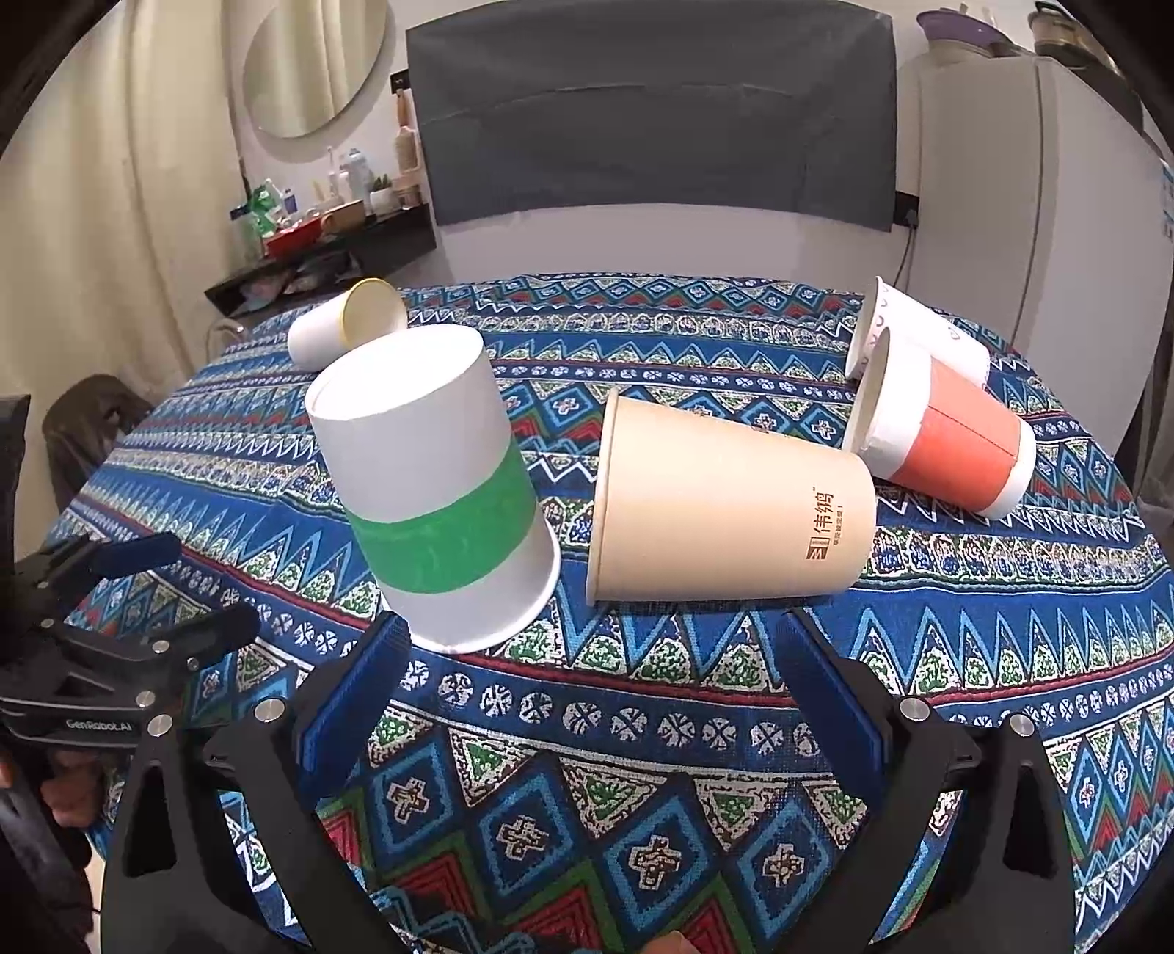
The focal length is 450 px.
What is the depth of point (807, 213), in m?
0.812
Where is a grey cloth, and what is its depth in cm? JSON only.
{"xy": [544, 104], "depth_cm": 75.3}
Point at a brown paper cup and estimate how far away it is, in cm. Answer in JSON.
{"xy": [706, 508], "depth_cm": 11.7}
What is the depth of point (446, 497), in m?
0.114
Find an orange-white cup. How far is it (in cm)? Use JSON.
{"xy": [927, 432], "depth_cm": 14.6}
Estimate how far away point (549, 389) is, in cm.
27.1
